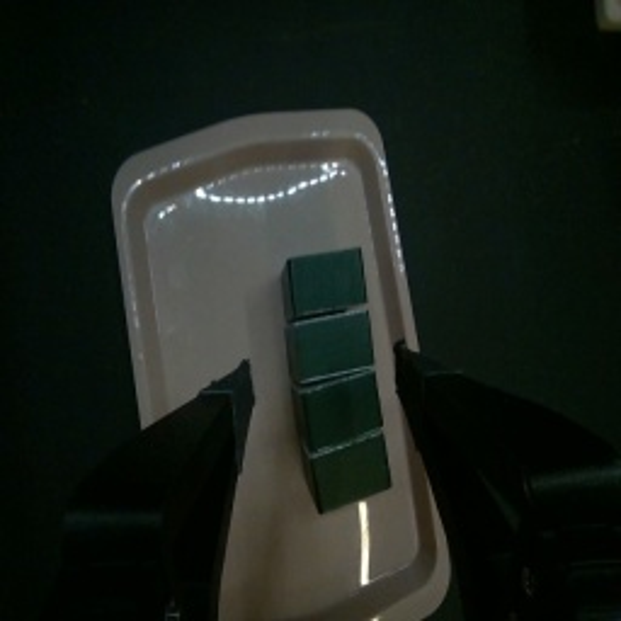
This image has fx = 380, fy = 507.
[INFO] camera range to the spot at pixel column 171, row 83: 21 centimeters
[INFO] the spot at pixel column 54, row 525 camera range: 20 centimeters
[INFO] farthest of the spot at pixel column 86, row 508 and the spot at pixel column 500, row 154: the spot at pixel column 500, row 154
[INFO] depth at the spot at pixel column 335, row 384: 18 centimeters
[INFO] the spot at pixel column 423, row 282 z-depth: 23 centimeters
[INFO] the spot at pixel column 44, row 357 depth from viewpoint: 20 centimeters
